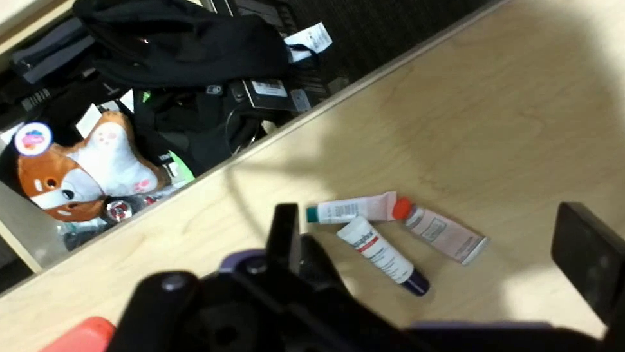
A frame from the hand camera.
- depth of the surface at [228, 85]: 442mm.
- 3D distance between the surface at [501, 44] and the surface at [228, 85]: 243mm.
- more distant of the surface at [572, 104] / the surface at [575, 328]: The surface at [575, 328].
